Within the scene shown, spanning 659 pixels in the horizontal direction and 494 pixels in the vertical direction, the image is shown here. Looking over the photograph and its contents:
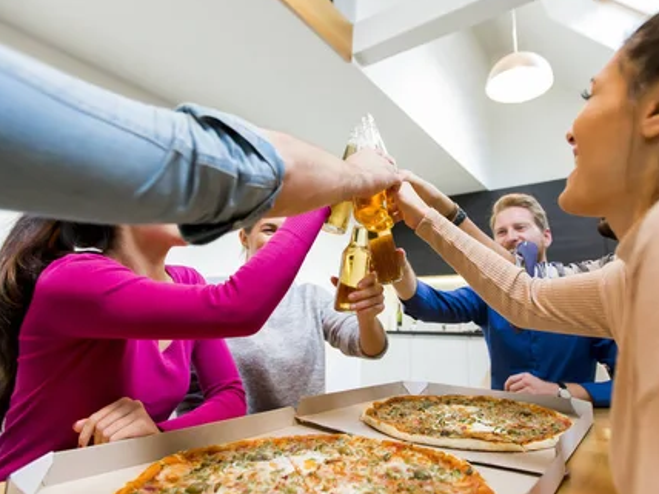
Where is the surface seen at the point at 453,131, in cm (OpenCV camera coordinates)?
(92, -86, 316)

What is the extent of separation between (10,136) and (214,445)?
69cm

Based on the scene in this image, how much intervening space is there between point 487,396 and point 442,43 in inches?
112

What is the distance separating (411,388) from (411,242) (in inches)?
109

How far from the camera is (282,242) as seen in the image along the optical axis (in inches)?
33.5

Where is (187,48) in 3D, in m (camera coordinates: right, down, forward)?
(-0.55, -0.78, 1.75)

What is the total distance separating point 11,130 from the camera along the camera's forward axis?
0.27 m

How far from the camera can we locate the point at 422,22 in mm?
1836

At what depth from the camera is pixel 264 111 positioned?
228 cm

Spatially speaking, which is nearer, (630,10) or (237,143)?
(237,143)

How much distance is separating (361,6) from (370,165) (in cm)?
180

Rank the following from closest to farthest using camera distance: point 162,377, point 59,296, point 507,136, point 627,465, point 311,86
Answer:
point 627,465 → point 59,296 → point 162,377 → point 311,86 → point 507,136

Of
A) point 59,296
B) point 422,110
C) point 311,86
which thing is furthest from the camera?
point 422,110

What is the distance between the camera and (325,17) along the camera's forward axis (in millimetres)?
1763

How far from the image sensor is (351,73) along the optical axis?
6.46 ft

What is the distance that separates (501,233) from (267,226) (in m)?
1.01

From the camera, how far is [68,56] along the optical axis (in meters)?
1.80

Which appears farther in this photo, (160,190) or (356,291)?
(356,291)

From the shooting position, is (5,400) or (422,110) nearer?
(5,400)

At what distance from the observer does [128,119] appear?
32cm

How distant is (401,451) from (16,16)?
182cm

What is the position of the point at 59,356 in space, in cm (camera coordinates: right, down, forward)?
(-48, 19, 86)

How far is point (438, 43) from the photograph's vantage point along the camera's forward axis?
3147 mm
